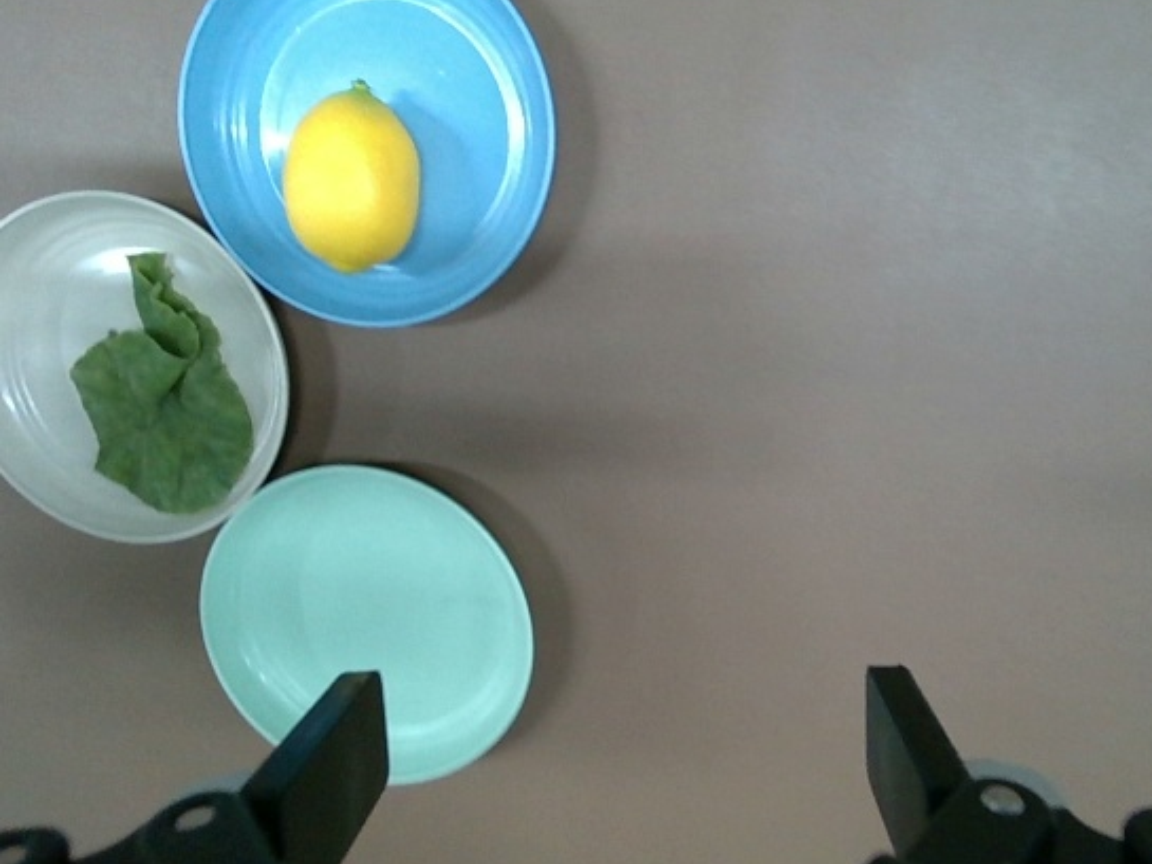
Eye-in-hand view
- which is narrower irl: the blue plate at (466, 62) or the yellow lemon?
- the yellow lemon
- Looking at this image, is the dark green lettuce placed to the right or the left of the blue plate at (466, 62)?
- left
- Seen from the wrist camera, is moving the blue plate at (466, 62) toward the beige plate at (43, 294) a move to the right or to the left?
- left
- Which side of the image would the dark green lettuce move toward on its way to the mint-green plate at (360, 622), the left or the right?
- right
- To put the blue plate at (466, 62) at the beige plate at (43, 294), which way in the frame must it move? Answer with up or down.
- down
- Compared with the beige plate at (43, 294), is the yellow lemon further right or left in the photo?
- right
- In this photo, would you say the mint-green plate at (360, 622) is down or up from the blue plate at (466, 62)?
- down
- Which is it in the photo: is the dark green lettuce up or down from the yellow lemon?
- down
